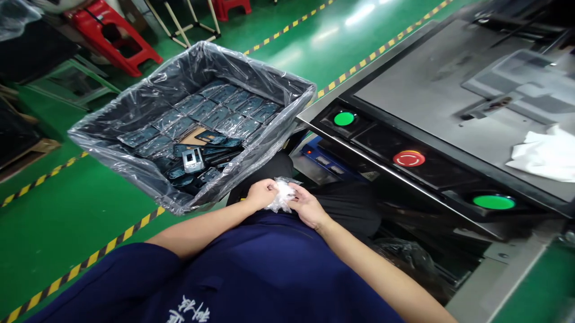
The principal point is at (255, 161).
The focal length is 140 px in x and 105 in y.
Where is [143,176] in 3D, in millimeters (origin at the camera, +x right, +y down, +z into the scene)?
(-312, 57, 394)

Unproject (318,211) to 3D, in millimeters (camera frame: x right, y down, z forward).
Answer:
(143, 152, 319)

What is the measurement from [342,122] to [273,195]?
271 mm

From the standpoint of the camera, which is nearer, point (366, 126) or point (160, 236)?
point (160, 236)

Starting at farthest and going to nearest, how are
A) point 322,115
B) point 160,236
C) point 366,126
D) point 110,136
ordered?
1. point 110,136
2. point 322,115
3. point 366,126
4. point 160,236

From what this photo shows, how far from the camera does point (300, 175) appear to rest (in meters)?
1.028

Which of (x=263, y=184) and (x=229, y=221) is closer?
(x=229, y=221)

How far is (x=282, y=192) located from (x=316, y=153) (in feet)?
1.659

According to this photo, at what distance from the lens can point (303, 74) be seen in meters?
1.434

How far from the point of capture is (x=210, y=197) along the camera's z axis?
379 mm

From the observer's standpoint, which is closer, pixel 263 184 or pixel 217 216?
pixel 217 216

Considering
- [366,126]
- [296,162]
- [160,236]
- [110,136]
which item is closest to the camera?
[160,236]

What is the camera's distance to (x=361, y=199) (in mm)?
436

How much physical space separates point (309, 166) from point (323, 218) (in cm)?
62.8

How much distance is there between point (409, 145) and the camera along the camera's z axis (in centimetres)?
26.5

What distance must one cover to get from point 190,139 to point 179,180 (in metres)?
0.244

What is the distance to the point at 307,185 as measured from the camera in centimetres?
102.9

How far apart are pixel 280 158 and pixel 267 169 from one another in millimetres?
72

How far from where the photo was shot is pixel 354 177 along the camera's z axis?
74.3cm

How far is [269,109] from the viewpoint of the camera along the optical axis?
1.938 ft

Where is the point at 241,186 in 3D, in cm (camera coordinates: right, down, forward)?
(-4.4, 10.9, 44.6)

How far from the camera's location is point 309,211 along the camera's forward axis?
1.040ft

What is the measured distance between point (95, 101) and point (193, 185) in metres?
1.750
